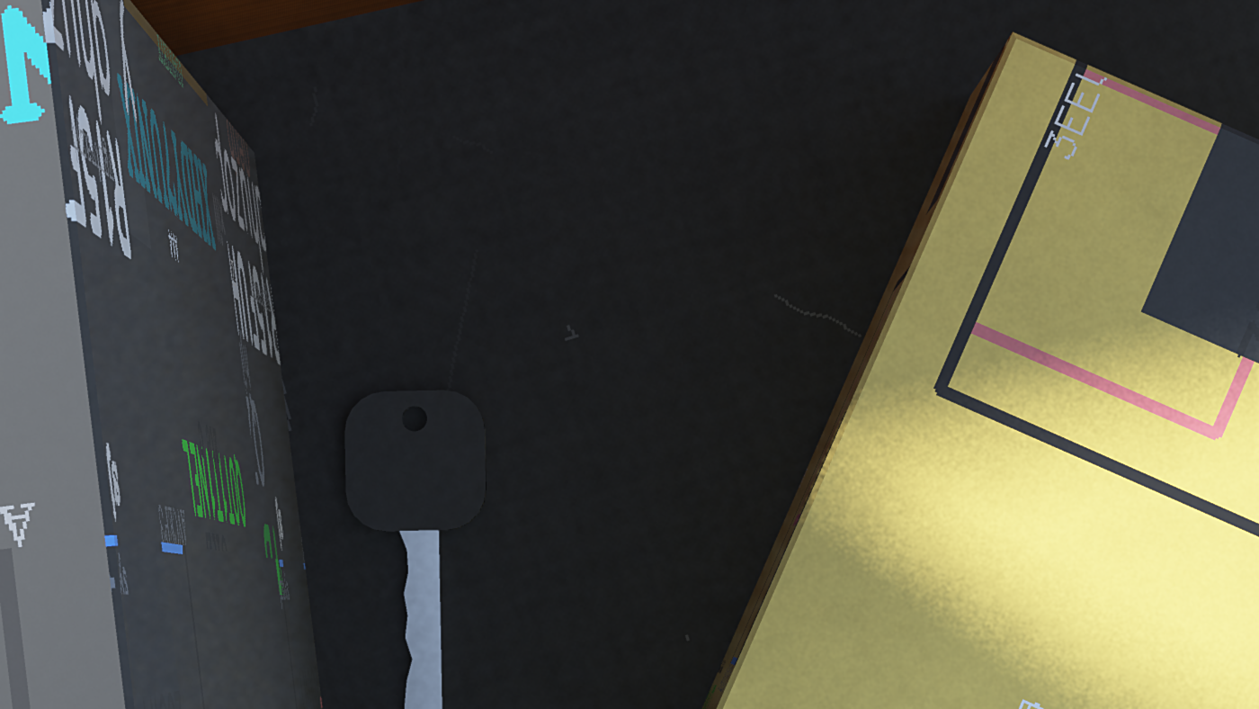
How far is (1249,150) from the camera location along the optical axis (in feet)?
1.709

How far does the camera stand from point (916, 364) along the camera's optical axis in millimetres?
519

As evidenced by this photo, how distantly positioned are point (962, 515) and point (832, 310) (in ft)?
0.248

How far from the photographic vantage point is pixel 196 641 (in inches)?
16.67

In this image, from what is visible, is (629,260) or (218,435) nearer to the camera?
(218,435)

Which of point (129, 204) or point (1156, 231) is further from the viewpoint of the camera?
point (1156, 231)

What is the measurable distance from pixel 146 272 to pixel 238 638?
0.220 feet

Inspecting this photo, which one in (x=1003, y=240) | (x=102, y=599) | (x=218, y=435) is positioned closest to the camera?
(x=102, y=599)

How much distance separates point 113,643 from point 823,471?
0.568 ft

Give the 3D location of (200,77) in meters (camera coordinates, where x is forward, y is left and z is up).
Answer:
(0.588, 0.068, 0.044)

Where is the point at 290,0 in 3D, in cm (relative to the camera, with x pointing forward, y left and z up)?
(56.3, 5.2, 5.4)

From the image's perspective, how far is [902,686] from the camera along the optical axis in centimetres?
51.6

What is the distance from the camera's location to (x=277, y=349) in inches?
22.92

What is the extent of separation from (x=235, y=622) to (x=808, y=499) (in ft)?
0.300

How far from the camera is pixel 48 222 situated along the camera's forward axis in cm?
36.7

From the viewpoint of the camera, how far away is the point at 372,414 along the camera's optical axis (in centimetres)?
58.1

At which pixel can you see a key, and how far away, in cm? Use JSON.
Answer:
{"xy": [417, 502], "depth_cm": 58.0}

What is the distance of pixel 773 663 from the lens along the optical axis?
516 millimetres
